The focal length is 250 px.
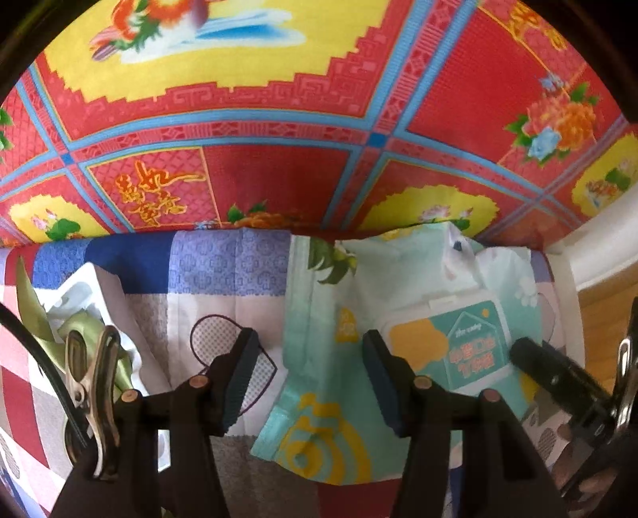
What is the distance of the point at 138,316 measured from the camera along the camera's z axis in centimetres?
11.5

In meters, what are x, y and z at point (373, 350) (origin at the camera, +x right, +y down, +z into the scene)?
(0.027, 0.033, 0.098)

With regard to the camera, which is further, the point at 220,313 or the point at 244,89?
the point at 220,313

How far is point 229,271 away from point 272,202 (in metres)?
0.045

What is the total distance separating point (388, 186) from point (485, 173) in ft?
0.191

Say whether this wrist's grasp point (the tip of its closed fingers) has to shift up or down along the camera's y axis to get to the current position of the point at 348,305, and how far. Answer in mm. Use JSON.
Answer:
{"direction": "up", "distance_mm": 19}

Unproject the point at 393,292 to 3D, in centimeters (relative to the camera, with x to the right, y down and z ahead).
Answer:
(4.5, 1.1, 12.5)

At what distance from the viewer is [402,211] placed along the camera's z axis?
141 mm

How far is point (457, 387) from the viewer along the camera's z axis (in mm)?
105

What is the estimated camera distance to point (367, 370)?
9.9 centimetres

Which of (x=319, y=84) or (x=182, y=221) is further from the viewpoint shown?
(x=182, y=221)

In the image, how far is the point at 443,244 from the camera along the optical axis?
13.4 cm

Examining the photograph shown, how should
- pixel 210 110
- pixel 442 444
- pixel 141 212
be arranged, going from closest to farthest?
pixel 442 444 → pixel 210 110 → pixel 141 212

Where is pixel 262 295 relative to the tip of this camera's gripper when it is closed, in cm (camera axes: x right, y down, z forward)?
(-2.5, -2.2, 0.0)

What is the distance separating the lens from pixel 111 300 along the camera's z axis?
0.315 ft

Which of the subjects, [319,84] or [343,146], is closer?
[319,84]

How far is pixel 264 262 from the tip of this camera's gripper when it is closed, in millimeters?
48

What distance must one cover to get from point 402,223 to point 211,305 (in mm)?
129

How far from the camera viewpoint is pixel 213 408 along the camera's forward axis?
65 mm

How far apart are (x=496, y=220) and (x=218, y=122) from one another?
195mm

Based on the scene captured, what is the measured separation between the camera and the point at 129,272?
0.122 meters

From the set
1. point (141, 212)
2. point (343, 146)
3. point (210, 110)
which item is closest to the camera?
point (210, 110)

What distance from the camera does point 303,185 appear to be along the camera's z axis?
0.379 feet

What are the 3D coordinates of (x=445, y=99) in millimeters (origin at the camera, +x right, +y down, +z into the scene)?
(51, -64, 63)

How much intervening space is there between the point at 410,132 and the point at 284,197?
71 millimetres

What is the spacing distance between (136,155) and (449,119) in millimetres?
132

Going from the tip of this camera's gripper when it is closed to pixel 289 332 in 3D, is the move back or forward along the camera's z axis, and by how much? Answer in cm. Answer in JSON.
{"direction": "back", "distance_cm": 2.5}
